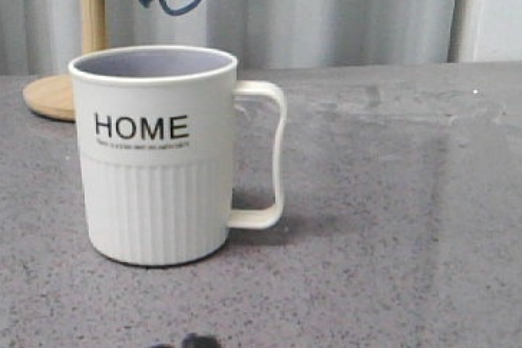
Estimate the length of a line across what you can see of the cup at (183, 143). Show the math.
Actual size ≈ 11.7 cm
Opposite edges: (173, 46), (197, 258)
Apparent size = sqrt((197 - 173)^2 + (258 - 46)^2) = 213 px
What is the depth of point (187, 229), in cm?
34.8
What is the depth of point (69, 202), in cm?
43.3
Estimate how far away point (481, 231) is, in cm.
38.4
